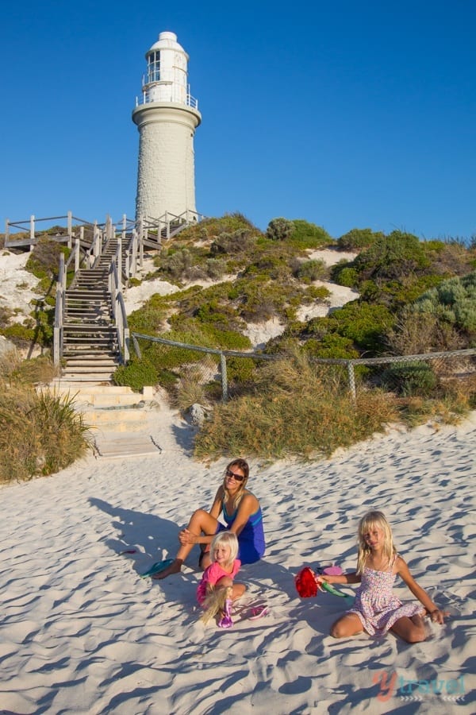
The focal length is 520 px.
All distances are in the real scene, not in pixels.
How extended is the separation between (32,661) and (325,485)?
3.92 m

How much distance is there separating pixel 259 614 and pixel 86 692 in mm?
1178

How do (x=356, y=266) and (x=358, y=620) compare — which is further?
(x=356, y=266)

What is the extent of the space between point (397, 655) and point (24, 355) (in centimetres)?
1593

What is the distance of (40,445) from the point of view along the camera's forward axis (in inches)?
331

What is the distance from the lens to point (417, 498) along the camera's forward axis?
206 inches

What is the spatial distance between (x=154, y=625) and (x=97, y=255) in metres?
19.8

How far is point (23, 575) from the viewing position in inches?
182

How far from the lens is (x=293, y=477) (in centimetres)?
689

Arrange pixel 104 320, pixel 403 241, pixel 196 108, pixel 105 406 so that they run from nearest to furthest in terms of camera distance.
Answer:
pixel 105 406, pixel 104 320, pixel 403 241, pixel 196 108

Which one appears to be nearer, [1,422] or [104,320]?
[1,422]

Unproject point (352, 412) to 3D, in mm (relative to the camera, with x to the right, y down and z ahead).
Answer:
(1722, 828, 7867)

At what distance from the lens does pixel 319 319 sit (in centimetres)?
1499

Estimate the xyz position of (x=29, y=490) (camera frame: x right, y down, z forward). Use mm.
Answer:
(-3059, 1952, 7695)

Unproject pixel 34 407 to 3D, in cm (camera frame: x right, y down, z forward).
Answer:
(-342, 83, 880)

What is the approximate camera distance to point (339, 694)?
256 centimetres

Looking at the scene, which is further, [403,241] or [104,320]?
[403,241]

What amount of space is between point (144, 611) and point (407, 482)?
3.28 metres

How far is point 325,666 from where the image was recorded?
2805 mm

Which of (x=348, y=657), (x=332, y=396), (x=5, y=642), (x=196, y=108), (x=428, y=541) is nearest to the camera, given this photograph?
(x=348, y=657)

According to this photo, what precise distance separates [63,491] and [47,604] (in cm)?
375

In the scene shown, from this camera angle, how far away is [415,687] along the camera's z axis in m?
2.51

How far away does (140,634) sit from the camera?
11.2 ft
